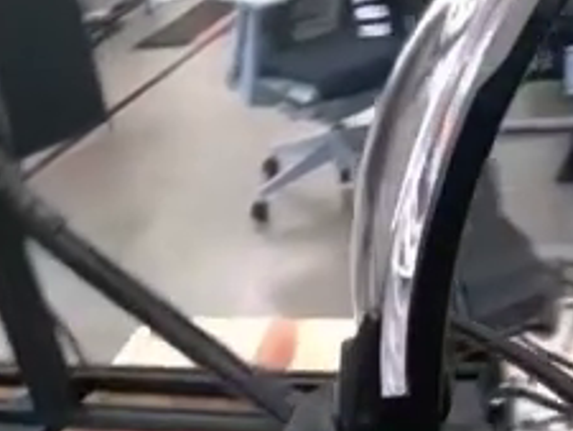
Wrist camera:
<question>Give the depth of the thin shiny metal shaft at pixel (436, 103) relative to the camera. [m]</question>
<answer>Approx. 0.09 metres</answer>
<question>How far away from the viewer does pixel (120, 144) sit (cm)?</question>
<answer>Approx. 391 centimetres</answer>
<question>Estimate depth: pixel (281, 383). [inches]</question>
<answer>Approx. 26 inches</answer>
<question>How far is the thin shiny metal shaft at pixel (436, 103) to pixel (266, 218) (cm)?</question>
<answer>Approx. 280 centimetres</answer>
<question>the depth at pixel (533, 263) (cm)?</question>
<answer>Approx. 55 centimetres</answer>
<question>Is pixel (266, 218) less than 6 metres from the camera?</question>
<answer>Yes</answer>
